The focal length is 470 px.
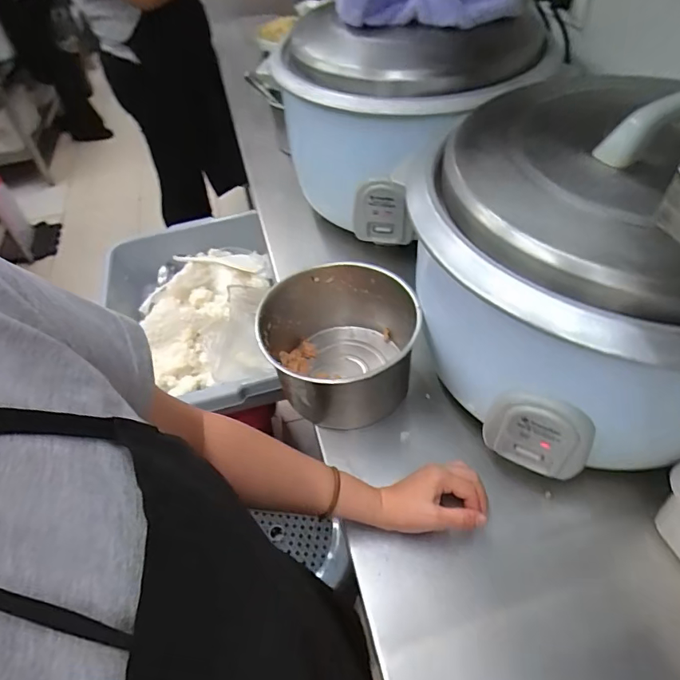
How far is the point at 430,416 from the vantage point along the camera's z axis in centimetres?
61.7

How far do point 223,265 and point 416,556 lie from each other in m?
0.79

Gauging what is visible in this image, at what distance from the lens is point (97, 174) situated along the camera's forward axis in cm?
172.1

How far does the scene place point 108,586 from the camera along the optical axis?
186 millimetres

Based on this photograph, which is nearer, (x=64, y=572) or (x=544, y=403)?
(x=64, y=572)

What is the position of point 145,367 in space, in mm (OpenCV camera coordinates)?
(-141, 20, 344)

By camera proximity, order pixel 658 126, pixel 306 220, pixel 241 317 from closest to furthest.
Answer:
1. pixel 658 126
2. pixel 241 317
3. pixel 306 220

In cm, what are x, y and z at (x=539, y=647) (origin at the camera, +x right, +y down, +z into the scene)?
(19.0, 29.3, 45.0)

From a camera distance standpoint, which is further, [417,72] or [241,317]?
[241,317]

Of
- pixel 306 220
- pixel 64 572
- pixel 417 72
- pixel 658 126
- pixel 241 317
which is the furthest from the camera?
pixel 306 220

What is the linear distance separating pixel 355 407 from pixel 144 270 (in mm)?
810

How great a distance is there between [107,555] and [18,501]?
4.0 cm

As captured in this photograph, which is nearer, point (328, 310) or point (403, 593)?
point (403, 593)

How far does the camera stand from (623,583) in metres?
0.47

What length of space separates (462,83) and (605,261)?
14.92 inches

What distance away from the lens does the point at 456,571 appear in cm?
49.7

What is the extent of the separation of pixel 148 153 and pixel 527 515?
1.68m

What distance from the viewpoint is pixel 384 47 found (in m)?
0.64

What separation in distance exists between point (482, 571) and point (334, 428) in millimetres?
234

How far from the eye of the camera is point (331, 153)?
2.388 ft

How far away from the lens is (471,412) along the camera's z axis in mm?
571

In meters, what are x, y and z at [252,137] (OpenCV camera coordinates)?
(-0.223, -0.516, 1.209)

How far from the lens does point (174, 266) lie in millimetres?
1147
